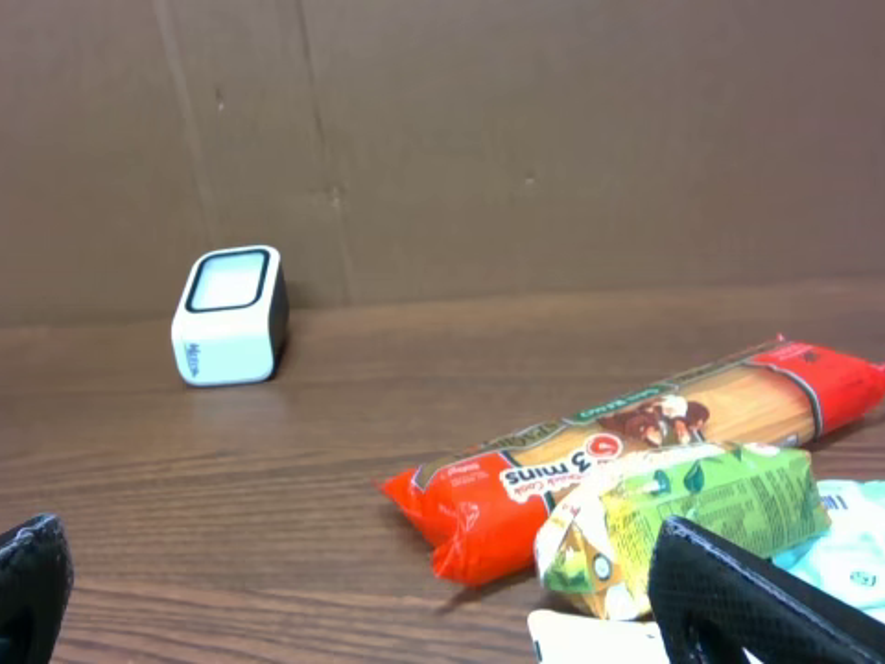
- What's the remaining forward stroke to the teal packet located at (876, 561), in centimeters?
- about 12.7 centimeters
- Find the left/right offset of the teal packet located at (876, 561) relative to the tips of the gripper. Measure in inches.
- 9.1 inches to the right
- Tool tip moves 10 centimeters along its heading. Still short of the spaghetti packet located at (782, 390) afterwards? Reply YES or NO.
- YES
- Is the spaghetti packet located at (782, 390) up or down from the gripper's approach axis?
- down
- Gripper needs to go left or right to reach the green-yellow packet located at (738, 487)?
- right
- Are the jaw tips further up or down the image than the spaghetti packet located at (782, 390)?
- down
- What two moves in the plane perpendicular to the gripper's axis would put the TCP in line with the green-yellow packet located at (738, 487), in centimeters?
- 17.2 centimeters to the right; 10.7 centimeters down
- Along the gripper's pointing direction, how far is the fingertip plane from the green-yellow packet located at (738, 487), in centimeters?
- about 14.5 centimeters
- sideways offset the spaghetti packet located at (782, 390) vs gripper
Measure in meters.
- 0.251 meters to the right
